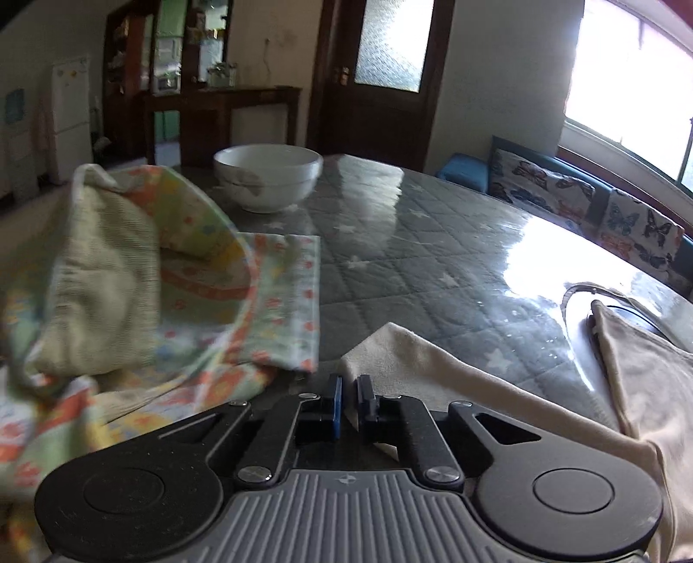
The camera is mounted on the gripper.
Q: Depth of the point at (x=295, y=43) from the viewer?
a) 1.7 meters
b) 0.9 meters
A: a
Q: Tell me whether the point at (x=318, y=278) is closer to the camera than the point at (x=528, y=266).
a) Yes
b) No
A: a
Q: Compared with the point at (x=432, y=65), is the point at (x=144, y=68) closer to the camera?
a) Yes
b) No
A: b
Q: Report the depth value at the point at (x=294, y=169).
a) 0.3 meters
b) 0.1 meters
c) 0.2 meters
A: a
